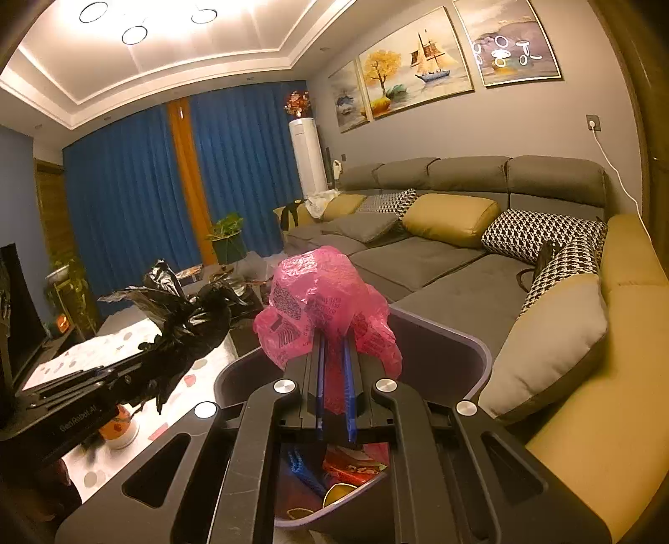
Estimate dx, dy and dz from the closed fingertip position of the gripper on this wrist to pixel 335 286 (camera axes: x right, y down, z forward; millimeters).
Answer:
(0, -31, -11)

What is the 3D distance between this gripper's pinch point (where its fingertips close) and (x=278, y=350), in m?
0.030

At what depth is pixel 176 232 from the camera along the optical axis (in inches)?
110.09

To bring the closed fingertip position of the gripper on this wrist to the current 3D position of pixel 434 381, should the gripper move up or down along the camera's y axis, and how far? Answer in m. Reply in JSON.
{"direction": "down", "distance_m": 0.084}

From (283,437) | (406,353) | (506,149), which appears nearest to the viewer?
(283,437)

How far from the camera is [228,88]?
2.631m

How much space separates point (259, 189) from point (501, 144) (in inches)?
111.59

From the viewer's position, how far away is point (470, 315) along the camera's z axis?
76.4 cm

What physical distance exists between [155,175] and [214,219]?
1.030 meters

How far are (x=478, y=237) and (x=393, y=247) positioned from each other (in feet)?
1.713

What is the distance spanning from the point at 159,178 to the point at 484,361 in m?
3.523

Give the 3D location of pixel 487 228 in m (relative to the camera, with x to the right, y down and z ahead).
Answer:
(0.840, -0.246, 1.213)

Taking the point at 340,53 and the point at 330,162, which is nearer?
the point at 340,53

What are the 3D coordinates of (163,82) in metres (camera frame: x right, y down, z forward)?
(-2.000, -2.257, 1.900)

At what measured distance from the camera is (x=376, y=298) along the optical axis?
13.5 cm

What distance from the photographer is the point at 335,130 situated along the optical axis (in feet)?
9.675

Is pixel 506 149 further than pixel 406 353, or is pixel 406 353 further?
pixel 506 149

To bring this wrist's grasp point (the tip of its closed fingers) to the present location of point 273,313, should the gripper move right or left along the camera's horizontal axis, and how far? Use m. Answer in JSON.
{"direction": "left", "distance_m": 0.032}

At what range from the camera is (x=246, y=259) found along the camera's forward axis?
1.674 meters

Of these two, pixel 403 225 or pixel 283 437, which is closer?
pixel 283 437

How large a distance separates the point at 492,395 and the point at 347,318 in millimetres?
399

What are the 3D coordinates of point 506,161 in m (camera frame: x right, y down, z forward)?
(1.052, -0.682, 1.206)

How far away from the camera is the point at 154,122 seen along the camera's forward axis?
7.547ft

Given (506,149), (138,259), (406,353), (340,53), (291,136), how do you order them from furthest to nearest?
(291,136)
(138,259)
(340,53)
(506,149)
(406,353)

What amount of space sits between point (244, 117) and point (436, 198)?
2.756 meters

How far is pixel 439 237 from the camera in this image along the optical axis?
148.2cm

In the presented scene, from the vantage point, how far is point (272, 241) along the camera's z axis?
11.211 ft
